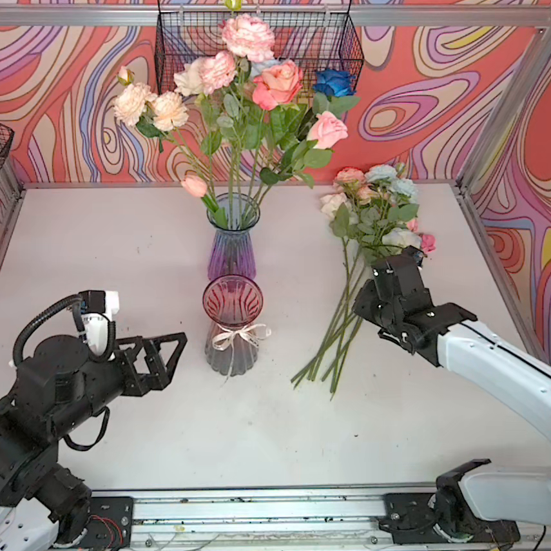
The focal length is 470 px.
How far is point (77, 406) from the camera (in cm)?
55.3
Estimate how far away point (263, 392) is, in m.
0.888
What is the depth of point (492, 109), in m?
1.125
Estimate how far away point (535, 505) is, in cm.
52.7
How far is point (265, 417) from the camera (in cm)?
85.8
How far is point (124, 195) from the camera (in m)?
1.251
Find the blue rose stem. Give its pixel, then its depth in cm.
(334, 91), 79.4 cm
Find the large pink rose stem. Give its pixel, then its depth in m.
(274, 92), 0.735 m
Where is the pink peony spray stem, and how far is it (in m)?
(243, 38), 0.660 m
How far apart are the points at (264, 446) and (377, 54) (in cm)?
82.6
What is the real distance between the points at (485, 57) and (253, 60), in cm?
64.6
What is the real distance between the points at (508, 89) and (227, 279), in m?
0.805
